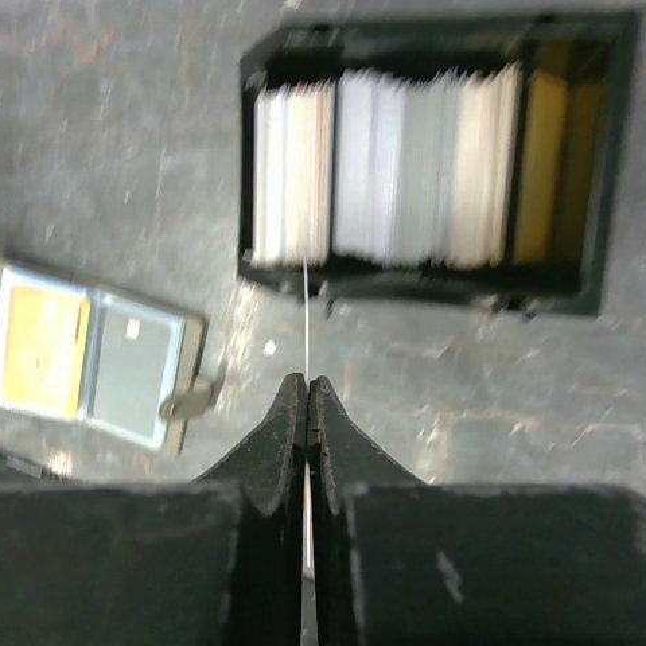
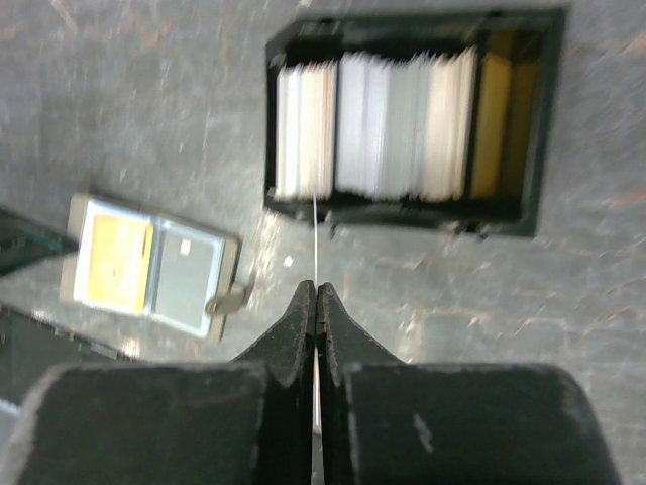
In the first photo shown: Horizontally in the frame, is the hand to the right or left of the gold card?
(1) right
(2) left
(1)
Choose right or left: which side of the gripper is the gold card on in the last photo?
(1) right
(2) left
(2)
